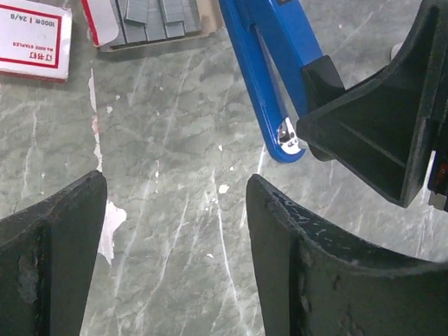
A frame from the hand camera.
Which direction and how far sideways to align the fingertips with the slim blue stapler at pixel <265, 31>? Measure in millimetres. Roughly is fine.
Right 53 mm.
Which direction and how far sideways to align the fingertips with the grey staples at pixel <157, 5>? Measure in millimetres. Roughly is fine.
Left 15 mm.
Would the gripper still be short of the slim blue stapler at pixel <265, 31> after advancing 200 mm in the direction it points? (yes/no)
No.
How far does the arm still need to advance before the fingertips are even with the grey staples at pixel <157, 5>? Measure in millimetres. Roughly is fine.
Approximately 124 mm.
